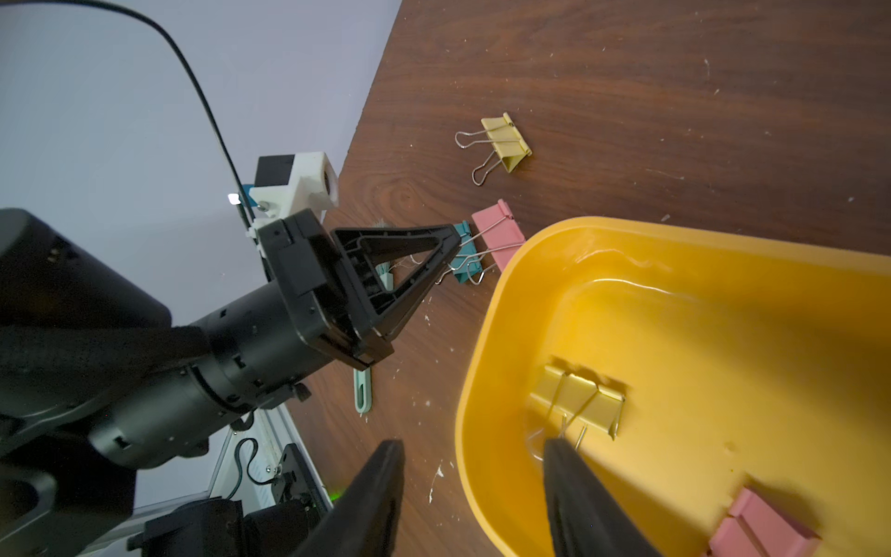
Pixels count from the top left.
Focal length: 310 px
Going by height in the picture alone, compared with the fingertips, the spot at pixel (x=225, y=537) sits lower.
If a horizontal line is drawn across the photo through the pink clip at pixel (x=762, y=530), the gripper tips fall above it.
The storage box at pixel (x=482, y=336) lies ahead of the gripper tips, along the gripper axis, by 9.4 cm.
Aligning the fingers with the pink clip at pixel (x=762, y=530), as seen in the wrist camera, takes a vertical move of 6.8 cm down.
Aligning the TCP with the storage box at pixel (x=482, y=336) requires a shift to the right.
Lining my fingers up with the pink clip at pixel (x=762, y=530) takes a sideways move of 13.6 cm to the right.
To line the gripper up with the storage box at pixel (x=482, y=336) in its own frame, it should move 1.4 cm to the right and 2.6 cm down.
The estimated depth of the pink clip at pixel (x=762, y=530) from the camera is 13.9 cm.
